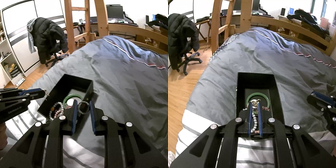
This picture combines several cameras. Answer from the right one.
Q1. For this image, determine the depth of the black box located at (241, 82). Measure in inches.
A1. 10.4 in

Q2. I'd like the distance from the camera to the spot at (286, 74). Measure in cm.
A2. 30.5 cm

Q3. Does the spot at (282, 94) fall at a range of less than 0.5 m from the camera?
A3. yes

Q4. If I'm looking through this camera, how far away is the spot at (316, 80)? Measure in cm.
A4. 31.8 cm

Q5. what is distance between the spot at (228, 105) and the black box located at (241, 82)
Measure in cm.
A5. 8.9 cm

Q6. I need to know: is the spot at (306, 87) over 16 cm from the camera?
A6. yes

